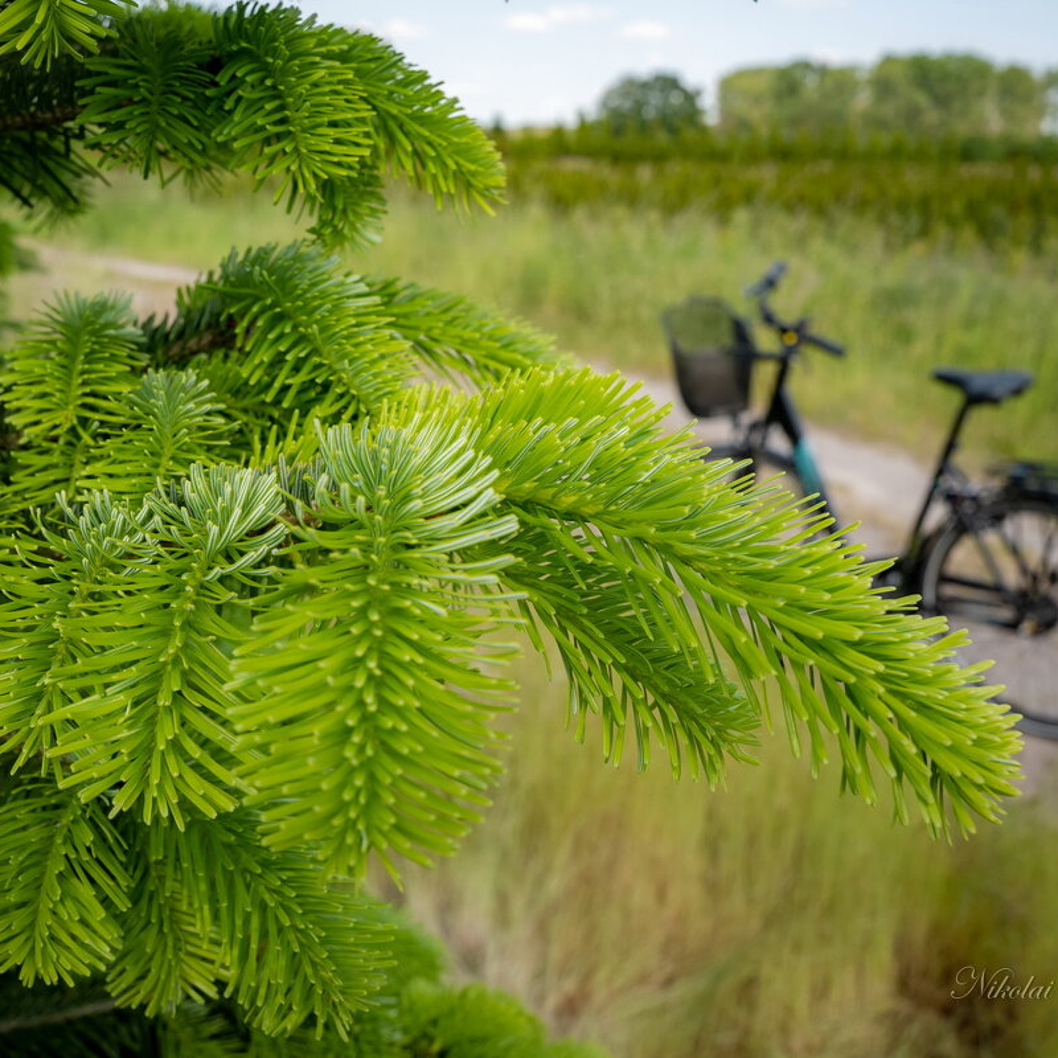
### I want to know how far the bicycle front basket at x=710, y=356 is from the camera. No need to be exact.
approx. 276cm

